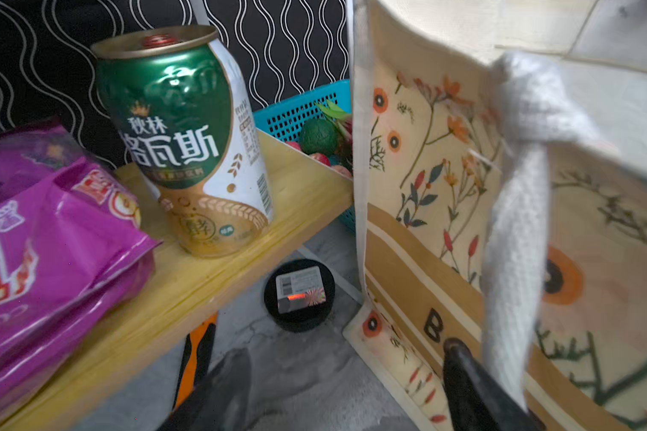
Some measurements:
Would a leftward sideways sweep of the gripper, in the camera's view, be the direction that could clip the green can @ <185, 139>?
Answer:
yes
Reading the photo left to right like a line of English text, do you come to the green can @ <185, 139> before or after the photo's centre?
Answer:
before
